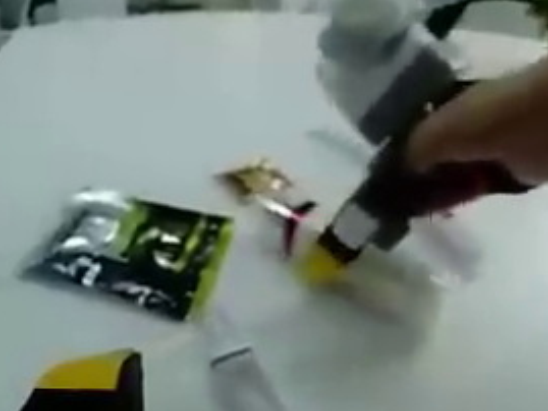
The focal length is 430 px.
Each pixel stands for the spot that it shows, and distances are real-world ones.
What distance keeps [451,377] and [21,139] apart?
1.720 ft

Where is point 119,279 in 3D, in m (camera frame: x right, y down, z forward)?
(-0.119, 0.057, 0.311)

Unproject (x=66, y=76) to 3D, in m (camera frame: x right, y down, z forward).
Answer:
(-0.363, -0.209, 0.653)

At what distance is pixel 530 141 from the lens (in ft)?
0.545

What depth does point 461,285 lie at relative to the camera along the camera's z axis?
333 mm

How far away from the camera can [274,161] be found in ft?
1.562

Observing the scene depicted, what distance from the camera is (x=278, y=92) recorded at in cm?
64.3

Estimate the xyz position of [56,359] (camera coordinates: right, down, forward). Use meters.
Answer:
(-0.149, 0.103, 0.250)

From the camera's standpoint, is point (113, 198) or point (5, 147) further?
point (5, 147)

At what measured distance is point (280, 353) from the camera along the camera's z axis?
0.905 feet

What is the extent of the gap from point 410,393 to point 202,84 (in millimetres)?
541

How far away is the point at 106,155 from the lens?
0.459 metres

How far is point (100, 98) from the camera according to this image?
1.917 ft

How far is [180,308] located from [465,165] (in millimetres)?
212

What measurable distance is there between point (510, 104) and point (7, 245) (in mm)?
387

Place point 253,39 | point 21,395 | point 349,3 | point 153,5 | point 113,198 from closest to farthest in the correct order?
point 349,3
point 21,395
point 113,198
point 253,39
point 153,5

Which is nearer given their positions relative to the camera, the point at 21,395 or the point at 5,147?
the point at 21,395

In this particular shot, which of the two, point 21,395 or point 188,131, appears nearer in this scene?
point 21,395

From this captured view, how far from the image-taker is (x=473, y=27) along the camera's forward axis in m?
2.684

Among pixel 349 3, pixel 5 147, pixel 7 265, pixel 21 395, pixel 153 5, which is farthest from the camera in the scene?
pixel 153 5

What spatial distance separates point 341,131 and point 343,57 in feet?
1.107

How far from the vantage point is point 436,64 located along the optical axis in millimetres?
199

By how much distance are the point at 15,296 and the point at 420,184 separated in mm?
301
